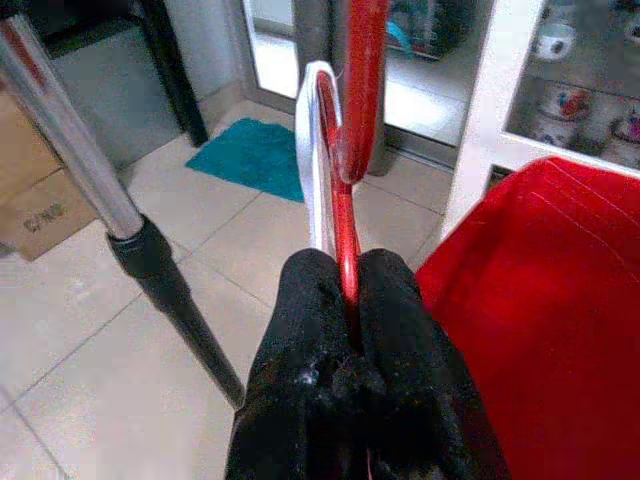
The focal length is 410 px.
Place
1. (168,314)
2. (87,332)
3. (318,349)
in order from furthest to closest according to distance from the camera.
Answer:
1. (87,332)
2. (168,314)
3. (318,349)

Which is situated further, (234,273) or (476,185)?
(234,273)

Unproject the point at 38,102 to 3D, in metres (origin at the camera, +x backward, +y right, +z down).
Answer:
(-0.171, -0.121, -0.056)

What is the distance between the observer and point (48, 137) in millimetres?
185

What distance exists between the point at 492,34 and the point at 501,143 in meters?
0.187

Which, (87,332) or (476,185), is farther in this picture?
(87,332)

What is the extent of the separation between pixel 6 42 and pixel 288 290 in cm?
16.0

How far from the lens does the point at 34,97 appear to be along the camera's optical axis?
0.169m

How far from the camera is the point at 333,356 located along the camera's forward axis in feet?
0.207

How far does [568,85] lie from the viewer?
602 mm

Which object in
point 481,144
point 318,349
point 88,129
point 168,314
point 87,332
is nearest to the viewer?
point 318,349

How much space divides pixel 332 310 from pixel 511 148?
0.702 metres

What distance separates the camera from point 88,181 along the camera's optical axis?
20.5 cm

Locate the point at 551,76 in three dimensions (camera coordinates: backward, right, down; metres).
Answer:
(-0.602, 0.342, -0.236)

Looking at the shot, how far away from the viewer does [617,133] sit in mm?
609

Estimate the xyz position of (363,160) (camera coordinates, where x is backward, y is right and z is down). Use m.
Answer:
(-0.075, 0.008, -0.014)

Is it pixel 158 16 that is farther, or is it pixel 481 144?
pixel 158 16

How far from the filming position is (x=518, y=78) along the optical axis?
1.950ft

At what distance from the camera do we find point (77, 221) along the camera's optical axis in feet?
3.996

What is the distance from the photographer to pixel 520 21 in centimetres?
52.7

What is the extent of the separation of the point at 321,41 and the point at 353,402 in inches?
40.18

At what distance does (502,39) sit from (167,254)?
1.766ft

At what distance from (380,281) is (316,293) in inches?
0.51
